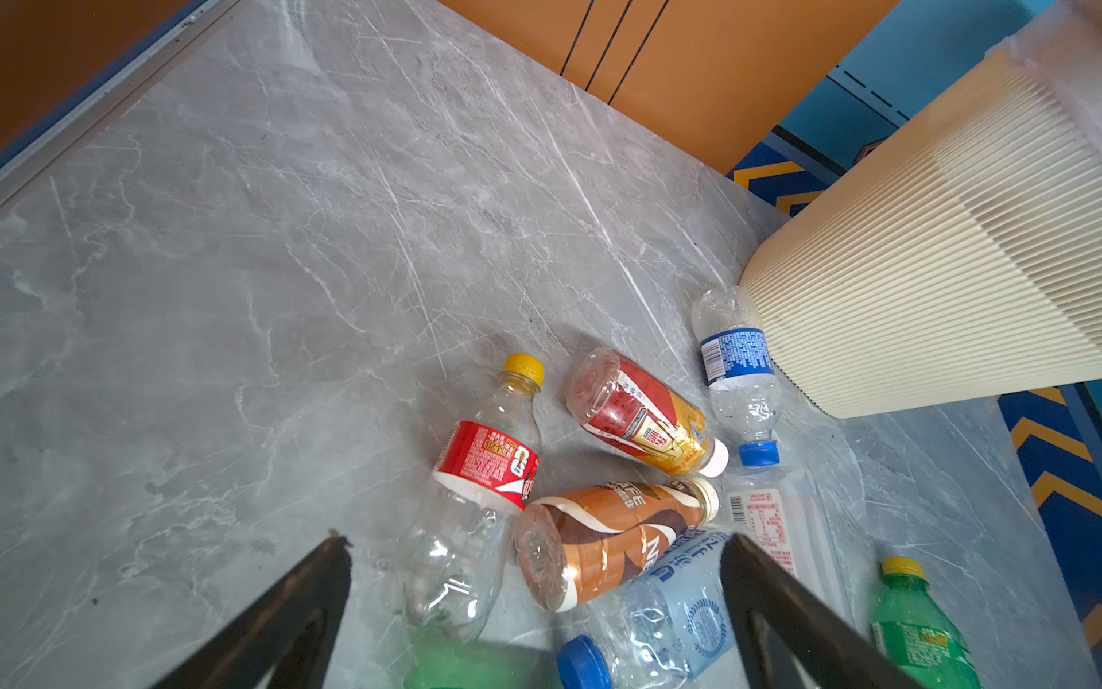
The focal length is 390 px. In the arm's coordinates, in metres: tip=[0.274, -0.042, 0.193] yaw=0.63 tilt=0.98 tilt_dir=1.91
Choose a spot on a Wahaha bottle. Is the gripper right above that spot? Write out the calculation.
Wahaha bottle: at (449, 551)
Going straight down, the gripper lands at: (438, 552)
Error right in the picture: about 0.006 m
Error up in the picture: about 0.001 m
Picture right, in the arm's axes = (cos(yaw), sin(yaw)) = (cos(0.63), sin(0.63)) = (0.808, 0.589)
Picture up, in the arm's axes = (-sin(yaw), cos(yaw)) = (-0.589, 0.808)
Move = error right * picture right + error up * picture up = 0.006 * (0.808, 0.589) + 0.001 * (-0.589, 0.808) = (0.004, 0.004) m
Target = tip + move = (0.274, -0.042) + (0.004, 0.004) = (0.278, -0.038) m
Length of the move = sqrt(0.004^2 + 0.004^2) = 0.006 m
Lined up (within 0.02 m)? 0.006 < 0.02, so yes
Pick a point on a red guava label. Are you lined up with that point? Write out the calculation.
Red guava label: at (488, 457)
Going straight down, the gripper lands at: (438, 552)
Error right in the picture: about 0.023 m
Error up in the picture: about 0.045 m
Picture right, in the arm's axes = (cos(yaw), sin(yaw)) = (cos(0.63), sin(0.63)) = (0.808, 0.589)
Picture up, in the arm's axes = (-sin(yaw), cos(yaw)) = (-0.589, 0.808)
Move = error right * picture right + error up * picture up = 0.023 * (0.808, 0.589) + 0.045 * (-0.589, 0.808) = (-0.008, 0.050) m
Target = tip + move = (0.274, -0.042) + (-0.008, 0.050) = (0.266, 0.008) m
Length of the move = sqrt((-0.008)^2 + 0.050^2) = 0.051 m
Lined up (within 0.02 m)? 0.051 >= 0.02, so no
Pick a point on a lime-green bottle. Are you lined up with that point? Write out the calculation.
Lime-green bottle: at (916, 635)
Going straight down, the gripper lands at: (438, 552)
Error right in the picture: about 0.410 m
Error up in the picture: about -0.066 m
Picture right, in the arm's axes = (cos(yaw), sin(yaw)) = (cos(0.63), sin(0.63)) = (0.808, 0.589)
Picture up, in the arm's axes = (-sin(yaw), cos(yaw)) = (-0.589, 0.808)
Move = error right * picture right + error up * picture up = 0.410 * (0.808, 0.589) + (-0.066) * (-0.589, 0.808) = (0.370, 0.188) m
Target = tip + move = (0.274, -0.042) + (0.370, 0.188) = (0.644, 0.146) m
Length of the move = sqrt(0.370^2 + 0.188^2) = 0.415 m
Lined up (within 0.02 m)? 0.415 >= 0.02, so no
